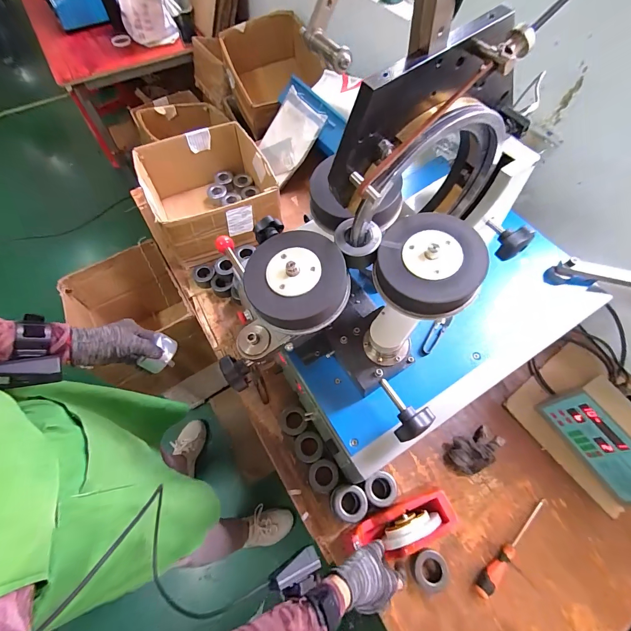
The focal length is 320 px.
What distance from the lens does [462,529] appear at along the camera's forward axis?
629mm

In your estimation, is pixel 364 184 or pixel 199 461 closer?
pixel 364 184

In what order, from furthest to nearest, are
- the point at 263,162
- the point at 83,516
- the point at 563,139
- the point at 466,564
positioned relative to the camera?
the point at 263,162, the point at 563,139, the point at 466,564, the point at 83,516

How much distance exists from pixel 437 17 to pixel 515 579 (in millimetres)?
854

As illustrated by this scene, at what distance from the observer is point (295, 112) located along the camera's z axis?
102.4 centimetres

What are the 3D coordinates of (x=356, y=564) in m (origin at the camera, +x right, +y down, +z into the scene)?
(0.059, 0.360, 0.466)

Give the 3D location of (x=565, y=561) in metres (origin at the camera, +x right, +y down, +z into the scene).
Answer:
(0.472, 0.464, 0.607)

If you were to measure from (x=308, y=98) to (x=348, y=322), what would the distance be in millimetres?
836

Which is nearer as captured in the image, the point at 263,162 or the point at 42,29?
the point at 263,162

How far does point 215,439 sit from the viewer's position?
126.3cm

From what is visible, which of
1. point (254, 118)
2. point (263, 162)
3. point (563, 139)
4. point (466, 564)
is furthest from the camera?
point (254, 118)

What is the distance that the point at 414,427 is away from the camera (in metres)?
0.46

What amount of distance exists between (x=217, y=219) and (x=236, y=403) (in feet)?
2.69

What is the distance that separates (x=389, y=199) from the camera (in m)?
0.43

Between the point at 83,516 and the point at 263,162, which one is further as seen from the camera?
the point at 263,162

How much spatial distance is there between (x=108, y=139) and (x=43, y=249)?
2.569 feet

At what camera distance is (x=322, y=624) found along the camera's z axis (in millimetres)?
387

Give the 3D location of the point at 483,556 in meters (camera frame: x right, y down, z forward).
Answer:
(0.316, 0.452, 0.604)

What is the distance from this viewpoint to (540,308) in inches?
23.53

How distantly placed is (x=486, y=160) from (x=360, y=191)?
0.756 feet

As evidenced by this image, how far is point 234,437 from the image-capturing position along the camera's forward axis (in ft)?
4.18

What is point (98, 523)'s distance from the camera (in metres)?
0.43

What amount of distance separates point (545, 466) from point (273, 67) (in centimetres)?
162.3
